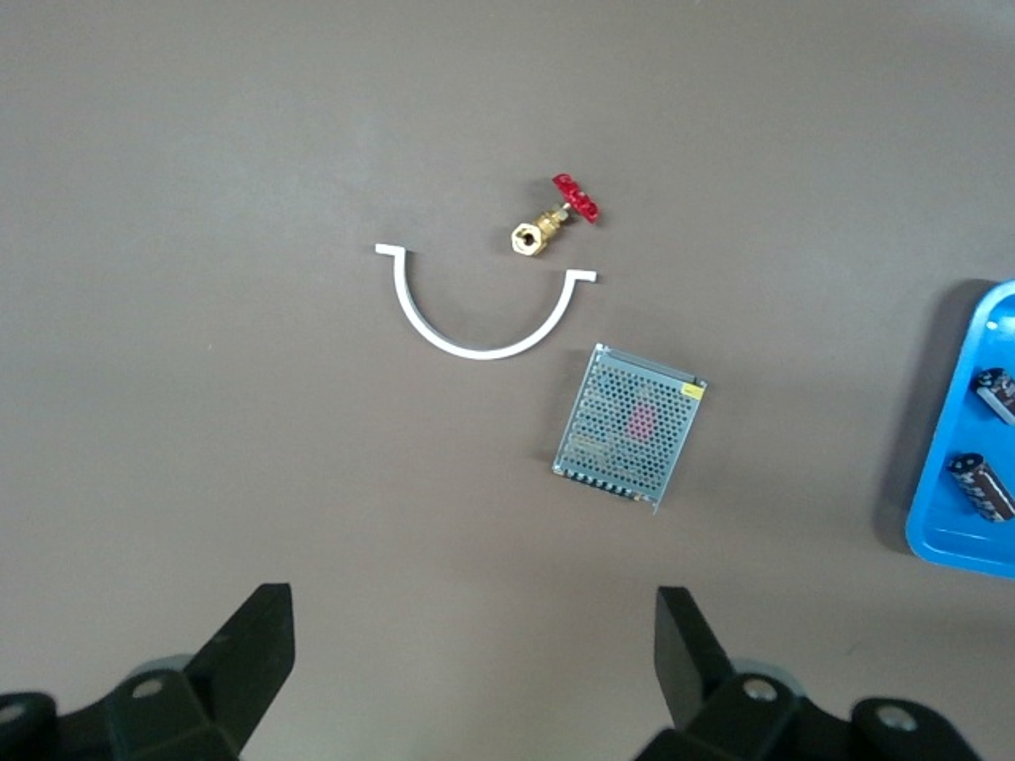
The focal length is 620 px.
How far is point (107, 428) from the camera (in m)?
0.614
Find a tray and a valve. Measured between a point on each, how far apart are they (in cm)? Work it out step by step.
Tray: pixel (946, 531), depth ≈ 58.2 cm
Valve: pixel (530, 237), depth ≈ 54.6 cm
Difference in the image plane ≈ 48.2 cm
Depth difference = 58.2 − 54.6 = 3.6 cm
Total distance = √(difference in the image plane² + depth difference²) = √(48.2² + 3.6²) = 48.3 cm
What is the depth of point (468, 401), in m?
0.590
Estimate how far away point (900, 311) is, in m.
0.556
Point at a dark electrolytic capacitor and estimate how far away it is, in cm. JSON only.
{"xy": [971, 471], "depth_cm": 54.9}
